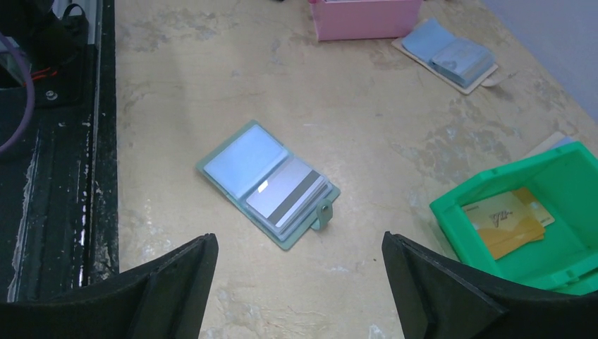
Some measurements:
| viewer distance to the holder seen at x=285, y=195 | 371 millimeters. |
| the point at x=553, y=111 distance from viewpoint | 481 millimeters. |
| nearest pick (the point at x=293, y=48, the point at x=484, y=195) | The point at x=484, y=195. |
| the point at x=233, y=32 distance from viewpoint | 537 millimeters. |
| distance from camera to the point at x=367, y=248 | 359 millimeters. |
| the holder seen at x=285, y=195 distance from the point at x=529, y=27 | 545 millimeters. |
